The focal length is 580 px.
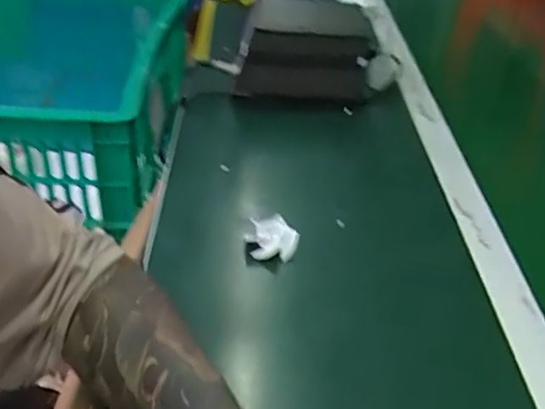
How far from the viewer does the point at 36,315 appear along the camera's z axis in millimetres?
366

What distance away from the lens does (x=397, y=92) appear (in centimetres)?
74.4

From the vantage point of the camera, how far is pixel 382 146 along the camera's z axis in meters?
0.726

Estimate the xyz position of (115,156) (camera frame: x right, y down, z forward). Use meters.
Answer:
(-0.169, -0.052, 0.626)

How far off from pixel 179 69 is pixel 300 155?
8.49 inches

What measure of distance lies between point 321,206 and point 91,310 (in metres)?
0.545

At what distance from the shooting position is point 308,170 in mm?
849

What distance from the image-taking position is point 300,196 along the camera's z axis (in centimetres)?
88.0

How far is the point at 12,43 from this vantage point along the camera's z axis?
2.627ft

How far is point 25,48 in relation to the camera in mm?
802

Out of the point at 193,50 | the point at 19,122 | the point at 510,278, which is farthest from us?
the point at 193,50

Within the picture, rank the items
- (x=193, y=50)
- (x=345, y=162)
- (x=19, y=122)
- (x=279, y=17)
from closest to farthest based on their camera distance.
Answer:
(x=19, y=122) → (x=279, y=17) → (x=345, y=162) → (x=193, y=50)

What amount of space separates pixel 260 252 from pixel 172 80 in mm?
406

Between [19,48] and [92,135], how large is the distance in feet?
0.952

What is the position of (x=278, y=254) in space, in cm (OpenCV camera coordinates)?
(0.6, 4.4, 51.0)

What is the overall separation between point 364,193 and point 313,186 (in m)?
0.081

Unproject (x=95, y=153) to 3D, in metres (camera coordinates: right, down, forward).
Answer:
(-0.190, -0.055, 0.624)

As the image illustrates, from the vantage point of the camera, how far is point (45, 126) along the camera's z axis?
0.616 metres

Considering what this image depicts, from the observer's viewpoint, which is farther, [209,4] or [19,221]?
[209,4]

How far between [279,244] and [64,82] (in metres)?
0.453

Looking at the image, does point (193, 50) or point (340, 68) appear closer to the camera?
point (340, 68)

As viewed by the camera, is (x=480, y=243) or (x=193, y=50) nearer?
(x=480, y=243)

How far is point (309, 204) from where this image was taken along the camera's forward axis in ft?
2.868
